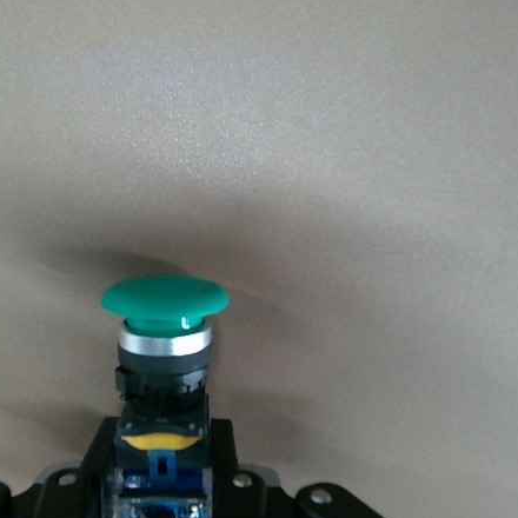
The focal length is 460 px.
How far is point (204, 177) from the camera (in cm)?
15.3
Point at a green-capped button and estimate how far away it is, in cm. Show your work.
Pixel: (161, 306)
Edge pixels: (103, 306), (225, 306)
Apparent size = 225 - 103 = 122 px
True size ≈ 3.7 cm
Depth = focal length × true size / apparent size = 460 × 3.7 / 122 = 14.0 cm
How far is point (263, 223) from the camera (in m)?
0.154
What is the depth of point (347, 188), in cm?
15.0
